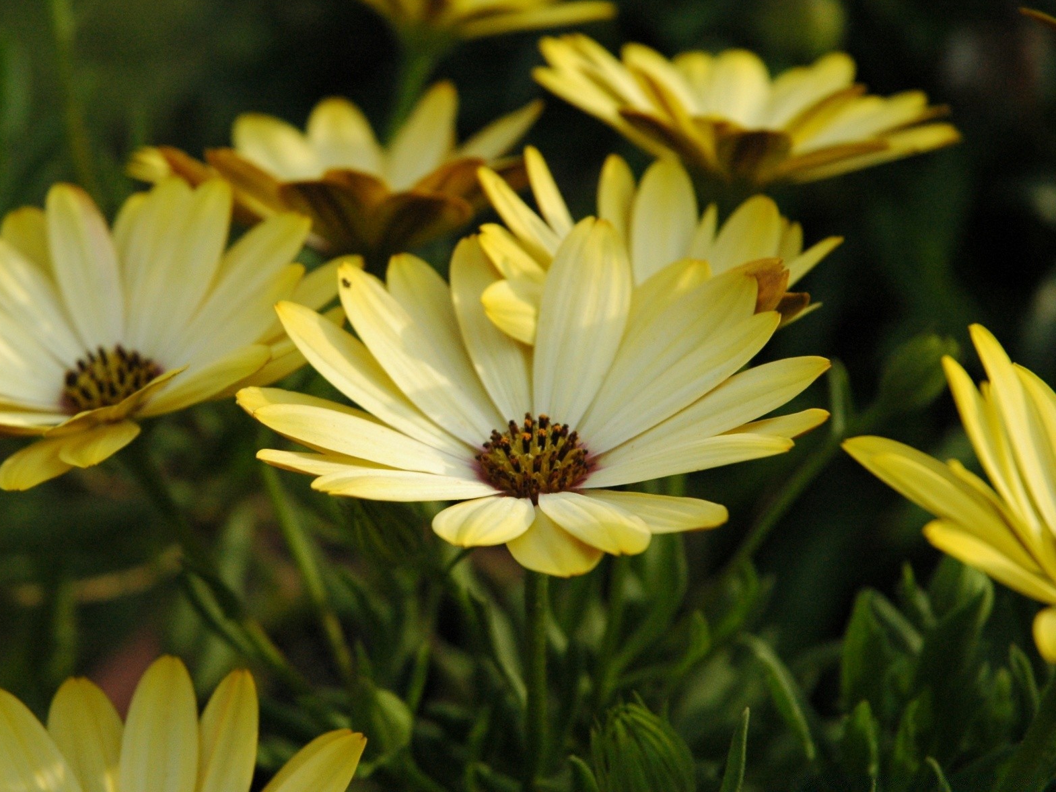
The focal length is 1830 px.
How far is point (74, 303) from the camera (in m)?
0.23
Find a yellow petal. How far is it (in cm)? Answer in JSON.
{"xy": [581, 321], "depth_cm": 20.6}
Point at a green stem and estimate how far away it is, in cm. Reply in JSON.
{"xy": [308, 570], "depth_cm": 23.5}
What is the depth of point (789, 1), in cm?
30.2
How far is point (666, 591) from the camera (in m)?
0.23
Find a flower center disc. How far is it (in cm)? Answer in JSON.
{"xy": [534, 459], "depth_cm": 20.9}
